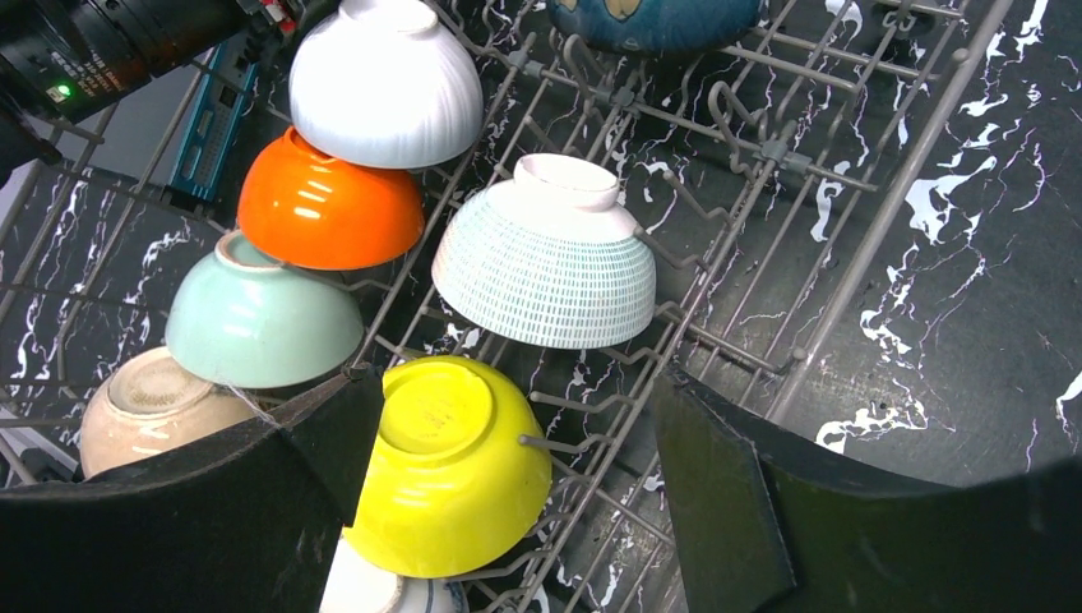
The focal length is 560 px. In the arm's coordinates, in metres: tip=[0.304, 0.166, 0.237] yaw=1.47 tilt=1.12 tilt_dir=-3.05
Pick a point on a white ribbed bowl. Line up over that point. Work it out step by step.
White ribbed bowl: pixel (542, 267)
Going straight down, the gripper lands at: (652, 408)
Error right in the picture ≈ -0.017 m
Error up in the picture ≈ 0.053 m
Picture right, in the arm's axes = (cos(yaw), sin(yaw)) = (cos(1.47), sin(1.47)) = (0.101, 0.995)
Picture up, in the arm's axes = (-sin(yaw), cos(yaw)) = (-0.995, 0.101)
Move = error right × picture right + error up × picture up = -0.017 × (0.101, 0.995) + 0.053 × (-0.995, 0.101) = (-0.054, -0.012) m
Goal = tip + move = (0.304, 0.166) + (-0.054, -0.012) = (0.250, 0.154) m
Distance to move = √((-0.054)² + (-0.012)²) = 0.055 m
Lined up before moving (within 0.02 m)? 0.055 ≥ 0.02, so no
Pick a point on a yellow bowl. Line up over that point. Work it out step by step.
Yellow bowl: pixel (456, 482)
Going straight down, the gripper lands at: (652, 408)
Error right in the picture ≈ -0.063 m
Error up in the picture ≈ -0.035 m
Picture right, in the arm's axes = (cos(yaw), sin(yaw)) = (cos(1.47), sin(1.47)) = (0.101, 0.995)
Picture up, in the arm's axes = (-sin(yaw), cos(yaw)) = (-0.995, 0.101)
Move = error right × picture right + error up × picture up = -0.063 × (0.101, 0.995) + (-0.035) × (-0.995, 0.101) = (0.028, -0.066) m
Goal = tip + move = (0.304, 0.166) + (0.028, -0.066) = (0.332, 0.100) m
Distance to move = √(0.028² + (-0.066)²) = 0.072 m
Lined up before moving (within 0.02 m)? 0.072 ≥ 0.02, so no
